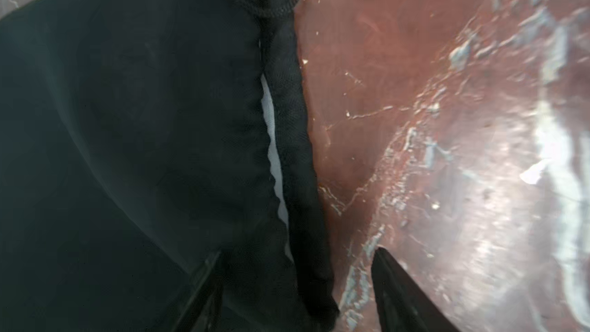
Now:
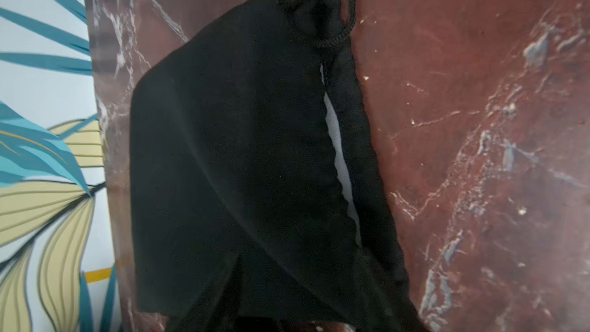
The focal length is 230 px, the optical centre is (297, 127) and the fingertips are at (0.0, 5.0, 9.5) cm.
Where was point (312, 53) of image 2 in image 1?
[251, 22]
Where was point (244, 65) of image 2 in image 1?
[156, 21]
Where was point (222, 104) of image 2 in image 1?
[122, 69]
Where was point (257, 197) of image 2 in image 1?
[163, 191]
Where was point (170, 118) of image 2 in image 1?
[42, 80]
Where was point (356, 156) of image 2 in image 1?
[291, 146]
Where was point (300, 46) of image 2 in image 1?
[237, 10]
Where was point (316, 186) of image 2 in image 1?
[242, 179]
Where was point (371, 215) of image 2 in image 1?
[302, 212]
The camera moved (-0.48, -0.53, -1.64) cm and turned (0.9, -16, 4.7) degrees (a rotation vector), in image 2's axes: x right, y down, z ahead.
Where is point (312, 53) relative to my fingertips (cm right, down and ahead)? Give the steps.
Match in image 1: (251, 22)
Lens distortion: small
With the camera's turn undone = (251, 22) rotated by (-0.9, 16, -4.7) degrees = (308, 30)
Disparity in y = 30 - 53 = -23 px
Pixels from centre = 30 - 127 = -97 px
Depth = (focal length × move down - pixels from centre × move ahead) / disparity = (230 × (-0.53) - (-97) × (-1.64)) / (-23) = (-121.9 - 159.08) / (-23) = -280.98 / (-23) = 12.2 cm
Right of the camera ≈ 0.8 cm
Down from the camera ≈ -3.7 cm
From the fingertips = (right, down, depth) - fingertips = (0.8, -3.7, 12.2) - (0.0, 5.0, 9.5) = (0.8, -8.7, 2.7) cm
Would closing now pinch that exact spot? no
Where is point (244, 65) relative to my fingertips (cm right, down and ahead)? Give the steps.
Match in image 1: (156, 21)
Lens distortion: small
With the camera's turn undone = (156, 21) rotated by (-0.9, 16, -4.7) degrees = (227, 46)
Disparity in y = 46 - 65 = -19 px
Pixels from centre = 46 - 127 = -81 px
Depth = (focal length × move down - pixels from centre × move ahead) / disparity = (230 × (-0.53) - (-81) × (-1.64)) / (-19) = (-121.9 - 132.84) / (-19) = -254.74 / (-19) = 13.4 cm
Right of the camera ≈ -3.1 cm
Down from the camera ≈ -3.4 cm
From the fingertips = (right, down, depth) - fingertips = (-3.1, -3.4, 13.4) - (0.0, 5.0, 9.5) = (-3.1, -8.4, 3.9) cm
Would closing now pinch that exact spot? no
